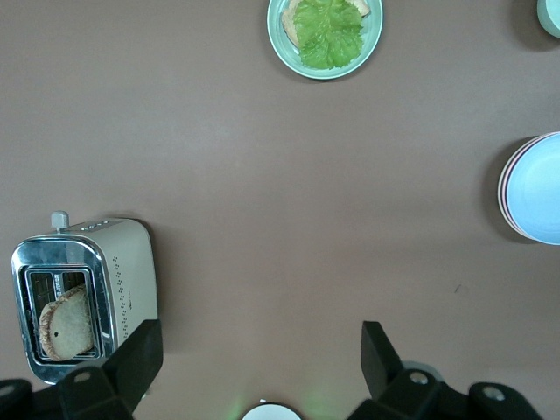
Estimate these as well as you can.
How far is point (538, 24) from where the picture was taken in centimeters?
It's about 59 centimetres away.

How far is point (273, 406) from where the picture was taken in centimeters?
It's about 72 centimetres away.

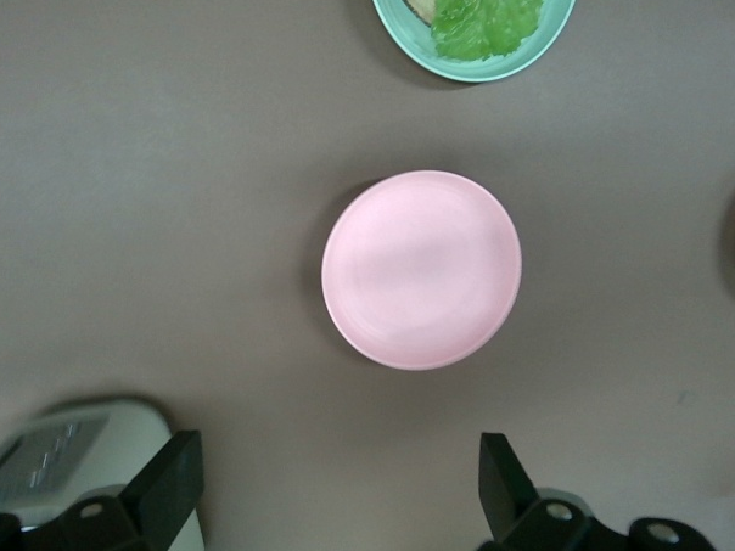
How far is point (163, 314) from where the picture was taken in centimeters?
It's about 45 centimetres away.

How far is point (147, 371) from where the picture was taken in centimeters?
It's about 45 centimetres away.

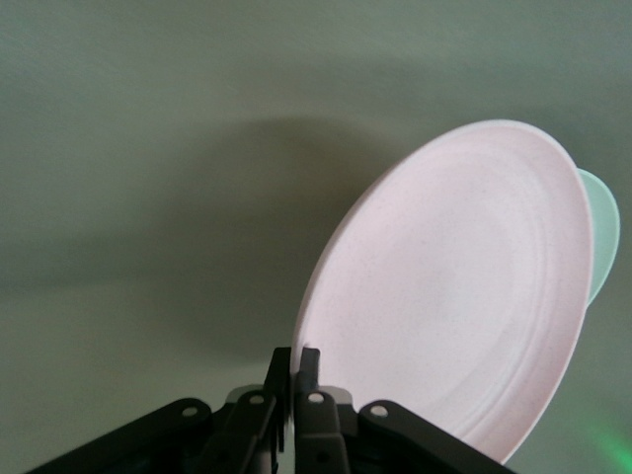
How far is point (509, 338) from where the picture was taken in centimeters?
It's about 22 centimetres away.

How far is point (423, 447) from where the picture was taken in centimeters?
It's about 10 centimetres away.

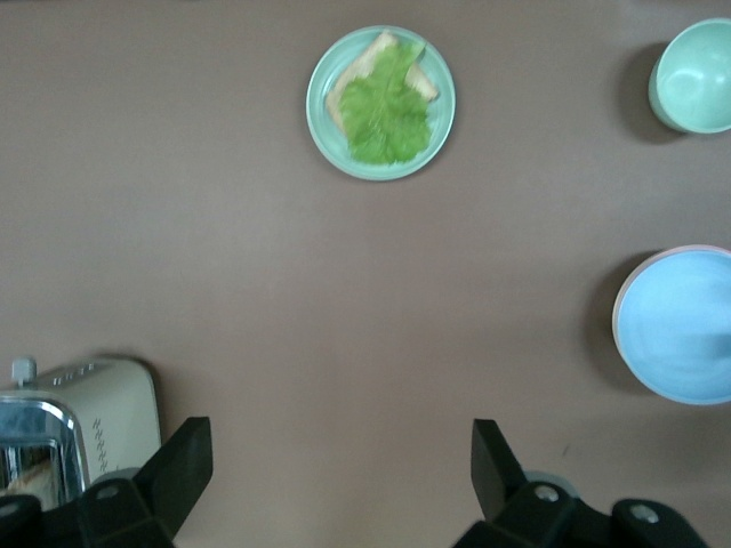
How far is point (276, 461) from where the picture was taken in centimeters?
It's about 67 centimetres away.

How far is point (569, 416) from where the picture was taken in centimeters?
It's about 64 centimetres away.

